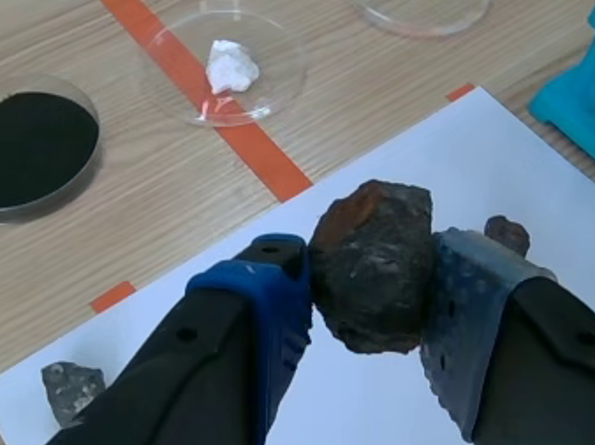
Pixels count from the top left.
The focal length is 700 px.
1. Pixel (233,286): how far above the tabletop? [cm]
17.7
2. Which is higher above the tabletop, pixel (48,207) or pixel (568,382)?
pixel (568,382)
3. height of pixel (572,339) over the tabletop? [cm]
18.8
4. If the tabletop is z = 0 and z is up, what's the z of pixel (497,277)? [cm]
18.1
